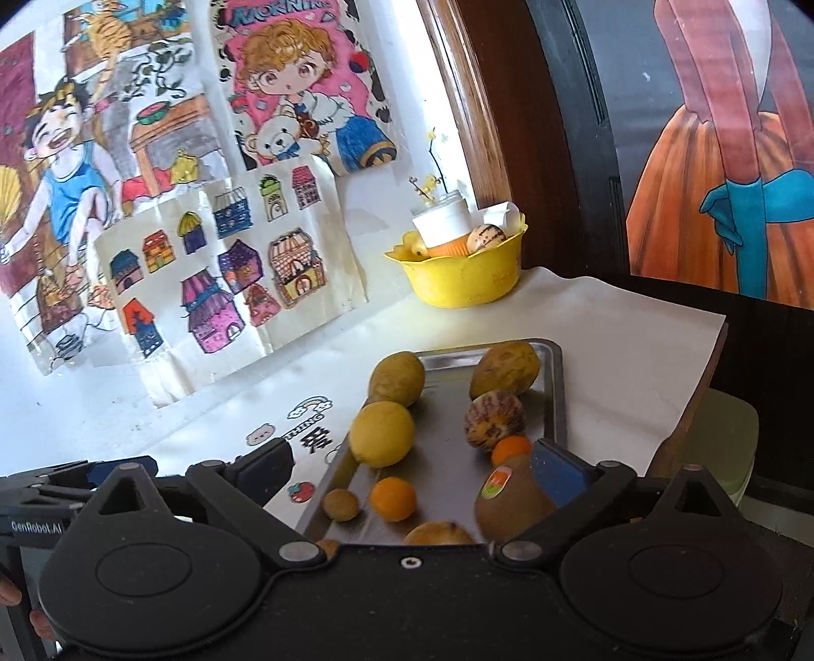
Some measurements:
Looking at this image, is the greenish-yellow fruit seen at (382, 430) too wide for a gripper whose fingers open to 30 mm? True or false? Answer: True
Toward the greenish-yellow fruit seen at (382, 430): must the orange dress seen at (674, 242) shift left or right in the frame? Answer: Left
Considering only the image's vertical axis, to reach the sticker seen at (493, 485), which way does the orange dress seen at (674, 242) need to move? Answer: Down
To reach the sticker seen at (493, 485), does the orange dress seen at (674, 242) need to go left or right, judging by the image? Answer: Left
